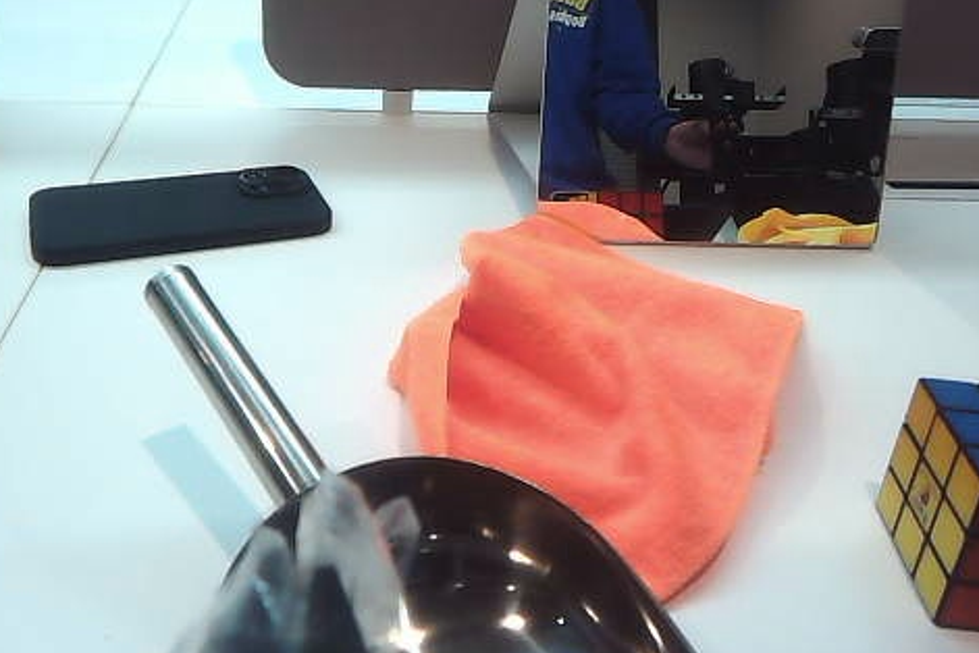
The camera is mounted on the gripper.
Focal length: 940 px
(1) Need the left-right offset of the steel scoop at x=493, y=587 wrt the fingertips. (Unit: centimeters) Number only. Count right as positive.
Solution: 3.7
(2) how far is the steel scoop at x=493, y=587 in front of gripper along the direction its pointing
(Unit: centimeters) Number only.
Solution: 11.4
